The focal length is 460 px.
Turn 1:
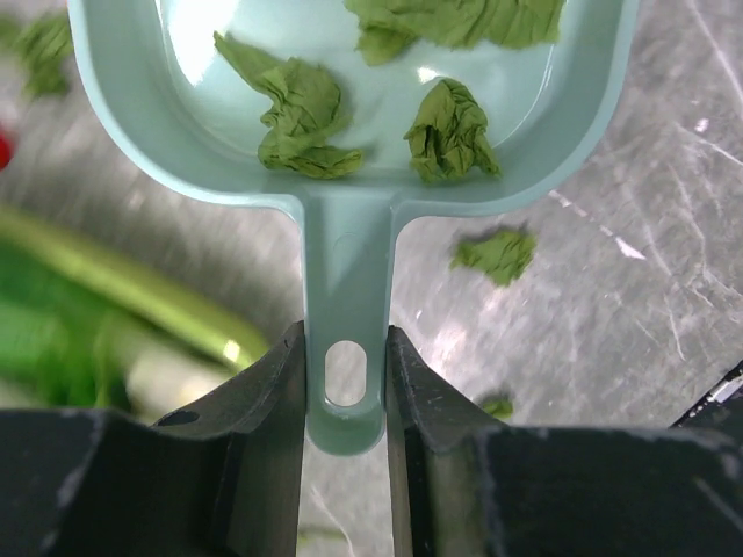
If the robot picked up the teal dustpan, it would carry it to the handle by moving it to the right in the frame.
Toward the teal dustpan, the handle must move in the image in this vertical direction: up.
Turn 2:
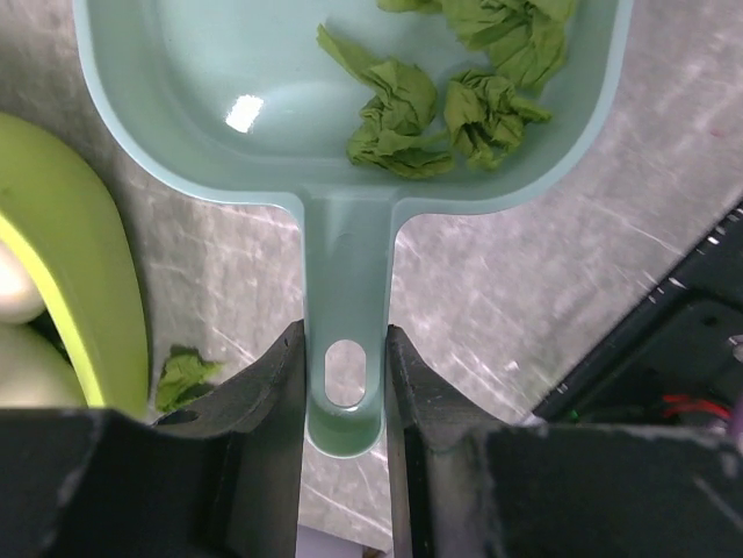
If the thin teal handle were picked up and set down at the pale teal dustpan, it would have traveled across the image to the left.
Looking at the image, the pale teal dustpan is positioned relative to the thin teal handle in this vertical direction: up.
